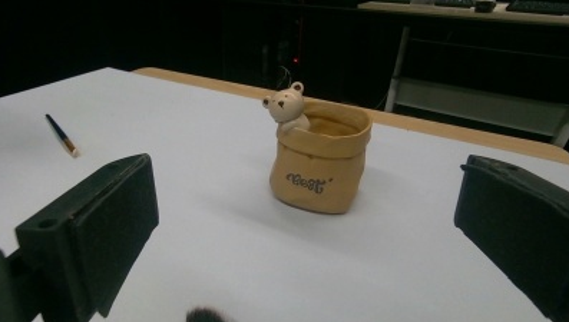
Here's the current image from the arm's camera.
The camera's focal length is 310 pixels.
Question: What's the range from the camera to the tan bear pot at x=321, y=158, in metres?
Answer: 0.239 m or so.

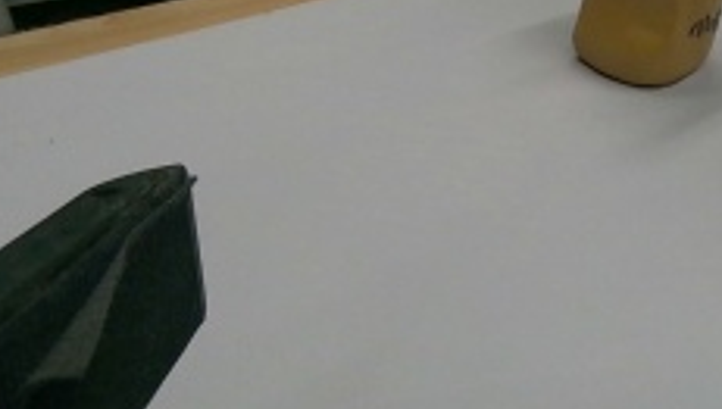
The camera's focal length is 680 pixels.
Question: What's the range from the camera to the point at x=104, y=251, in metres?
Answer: 0.072 m or so.

